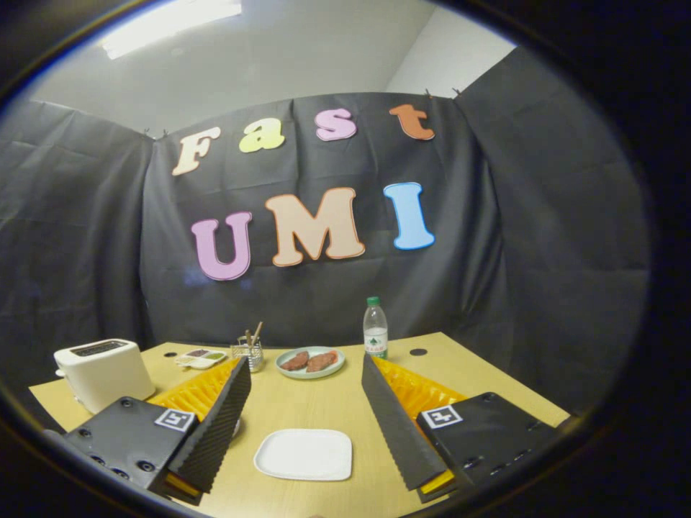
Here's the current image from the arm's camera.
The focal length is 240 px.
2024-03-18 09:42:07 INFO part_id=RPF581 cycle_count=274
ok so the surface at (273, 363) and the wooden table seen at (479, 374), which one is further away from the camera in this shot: the surface at (273, 363)
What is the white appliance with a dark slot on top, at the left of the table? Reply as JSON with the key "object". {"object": "toaster"}
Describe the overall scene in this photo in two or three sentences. A two-jawed gripper with yellow and black fingers reaches over a light wooden table holding a toaster, a bottle, some dishes and a wire holder with utensils. Behind the table hangs a black curtain decorated with colourful letters spelling "Fast UMI". A bright ceiling light shows at the top left of the round fisheye view.
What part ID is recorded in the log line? RPF581
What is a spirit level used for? A spirit level is used to check whether a surface is perfectly horizontal or vertical.
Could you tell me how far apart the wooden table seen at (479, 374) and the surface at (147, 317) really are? ~1385 mm
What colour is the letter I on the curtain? The letter I is blue.
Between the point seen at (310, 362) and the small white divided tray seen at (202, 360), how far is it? ~375 mm
